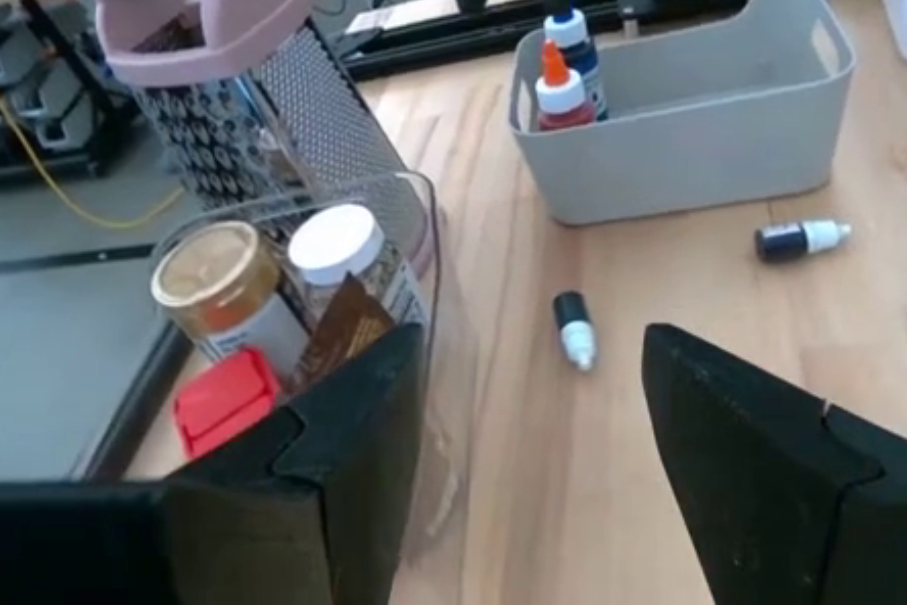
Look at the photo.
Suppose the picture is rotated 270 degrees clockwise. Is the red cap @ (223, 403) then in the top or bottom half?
bottom
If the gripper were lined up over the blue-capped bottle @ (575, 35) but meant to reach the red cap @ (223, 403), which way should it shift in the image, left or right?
left
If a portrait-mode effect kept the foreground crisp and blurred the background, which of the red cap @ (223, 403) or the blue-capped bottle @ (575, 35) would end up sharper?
the red cap
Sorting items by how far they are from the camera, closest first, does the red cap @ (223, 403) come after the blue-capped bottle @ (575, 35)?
no
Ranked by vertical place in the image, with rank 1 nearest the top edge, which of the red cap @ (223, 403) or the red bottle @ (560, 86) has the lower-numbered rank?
the red bottle
